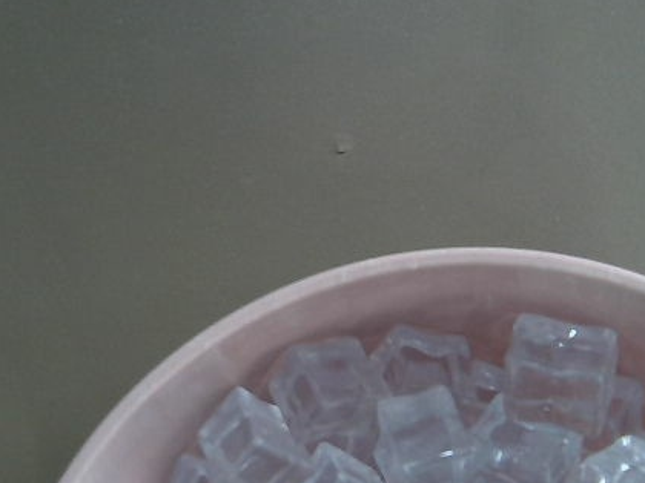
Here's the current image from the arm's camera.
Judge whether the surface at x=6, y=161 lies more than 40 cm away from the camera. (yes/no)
no

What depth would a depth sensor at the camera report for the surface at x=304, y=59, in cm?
25.2 cm

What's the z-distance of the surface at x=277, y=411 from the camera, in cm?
19.1 cm

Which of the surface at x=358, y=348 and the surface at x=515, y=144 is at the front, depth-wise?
the surface at x=358, y=348

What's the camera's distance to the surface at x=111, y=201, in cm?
24.7 cm

